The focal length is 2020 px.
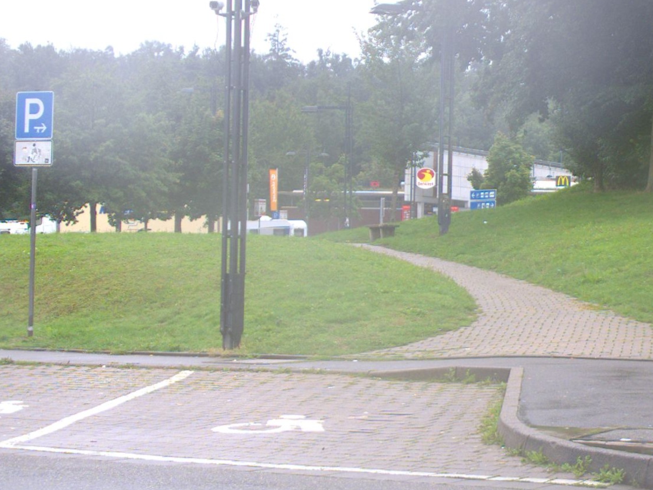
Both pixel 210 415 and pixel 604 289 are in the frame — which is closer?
pixel 210 415

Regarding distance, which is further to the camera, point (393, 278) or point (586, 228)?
point (586, 228)

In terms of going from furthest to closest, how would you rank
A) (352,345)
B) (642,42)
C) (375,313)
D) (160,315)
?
(642,42)
(160,315)
(375,313)
(352,345)

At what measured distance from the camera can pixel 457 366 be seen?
64.6ft

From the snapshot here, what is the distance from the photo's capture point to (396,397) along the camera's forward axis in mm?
17849

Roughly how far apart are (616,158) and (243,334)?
31.6 meters

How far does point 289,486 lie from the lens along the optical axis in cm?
1210

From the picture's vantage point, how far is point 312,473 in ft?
42.8

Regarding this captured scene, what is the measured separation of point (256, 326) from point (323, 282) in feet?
13.0

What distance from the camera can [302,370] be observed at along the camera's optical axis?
20.2m

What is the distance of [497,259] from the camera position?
124 ft

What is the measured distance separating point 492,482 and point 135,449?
319 centimetres

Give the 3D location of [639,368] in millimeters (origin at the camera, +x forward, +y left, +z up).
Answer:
(18748, -2923, -1147)

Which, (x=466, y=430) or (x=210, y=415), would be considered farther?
(x=210, y=415)

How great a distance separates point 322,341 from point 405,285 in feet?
12.3

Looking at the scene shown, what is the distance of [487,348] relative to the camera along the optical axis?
2223 centimetres

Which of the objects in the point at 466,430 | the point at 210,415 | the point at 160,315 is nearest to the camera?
the point at 466,430

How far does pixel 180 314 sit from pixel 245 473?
45.3 feet

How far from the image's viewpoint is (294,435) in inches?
603

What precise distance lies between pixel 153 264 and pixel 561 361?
10595mm

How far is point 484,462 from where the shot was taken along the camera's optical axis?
43.4 ft

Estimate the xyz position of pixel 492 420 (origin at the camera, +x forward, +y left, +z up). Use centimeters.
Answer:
(1581, -131, -137)

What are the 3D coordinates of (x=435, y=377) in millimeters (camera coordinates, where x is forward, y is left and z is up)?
(19341, -1041, -1257)
